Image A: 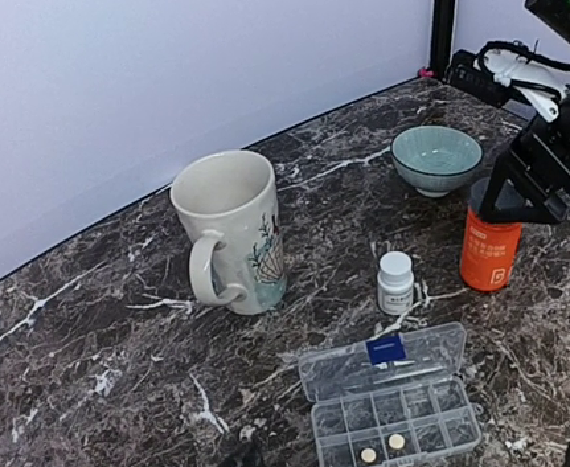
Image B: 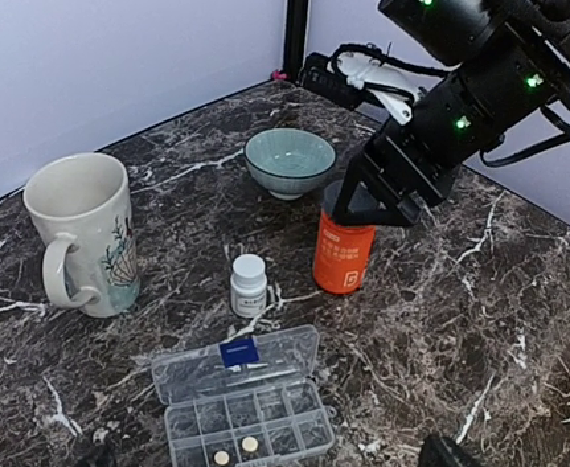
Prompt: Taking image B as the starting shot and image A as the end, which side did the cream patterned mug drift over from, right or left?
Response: left

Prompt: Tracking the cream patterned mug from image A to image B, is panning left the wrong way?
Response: no

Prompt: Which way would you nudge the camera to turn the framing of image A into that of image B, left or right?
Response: right

